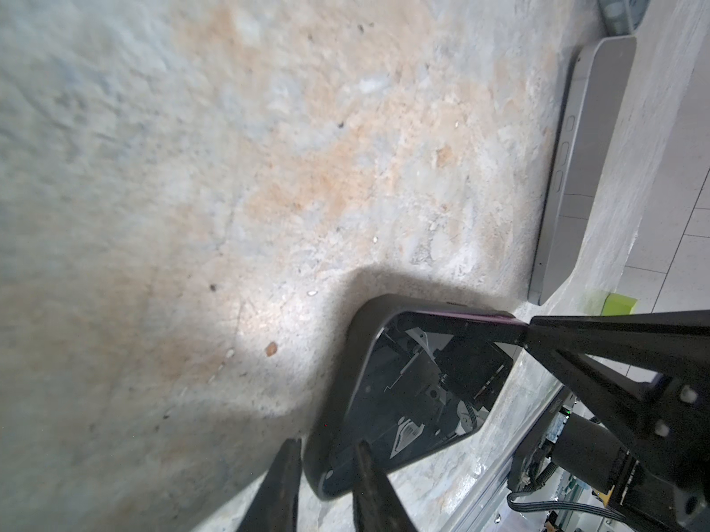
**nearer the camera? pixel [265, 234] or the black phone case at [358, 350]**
Pixel [265, 234], it seems.

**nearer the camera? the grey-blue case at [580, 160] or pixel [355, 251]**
Pixel [355, 251], it seems.

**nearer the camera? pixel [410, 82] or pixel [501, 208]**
Pixel [410, 82], it seems.

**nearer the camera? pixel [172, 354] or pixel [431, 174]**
Pixel [172, 354], it seems.

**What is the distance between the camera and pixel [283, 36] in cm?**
6.5 centimetres, roughly.

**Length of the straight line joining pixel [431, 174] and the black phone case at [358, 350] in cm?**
~6.4 centimetres

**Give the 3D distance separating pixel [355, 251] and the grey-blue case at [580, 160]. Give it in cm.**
Around 17.2 centimetres.

